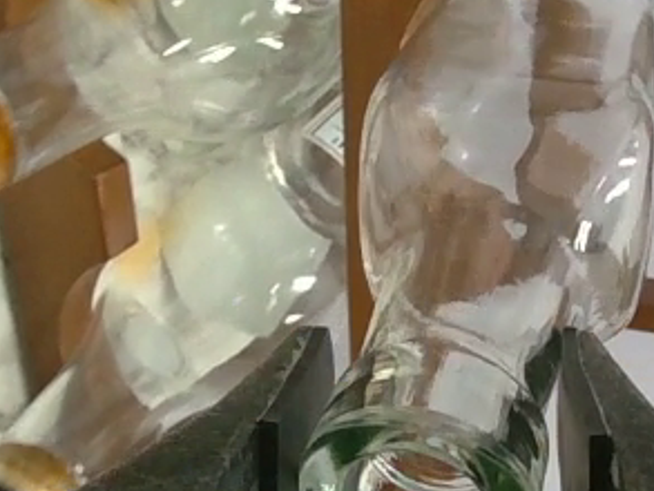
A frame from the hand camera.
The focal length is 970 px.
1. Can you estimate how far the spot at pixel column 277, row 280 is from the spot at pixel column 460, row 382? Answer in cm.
27.2 centimetres
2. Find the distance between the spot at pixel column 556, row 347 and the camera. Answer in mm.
134 millimetres
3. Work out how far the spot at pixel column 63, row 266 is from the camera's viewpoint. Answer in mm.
301 millimetres
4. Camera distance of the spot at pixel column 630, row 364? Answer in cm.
53.4 centimetres
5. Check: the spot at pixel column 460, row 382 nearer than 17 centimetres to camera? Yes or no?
yes
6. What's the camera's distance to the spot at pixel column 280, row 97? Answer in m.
0.300 metres
